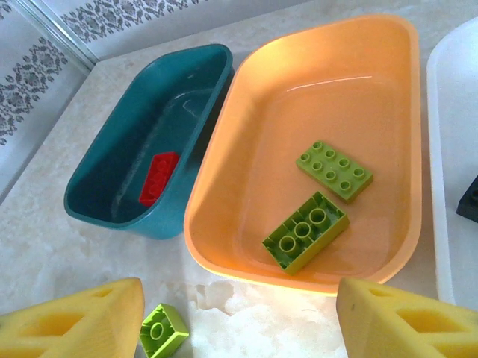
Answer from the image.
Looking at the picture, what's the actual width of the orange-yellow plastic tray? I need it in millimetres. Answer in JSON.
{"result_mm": 161}
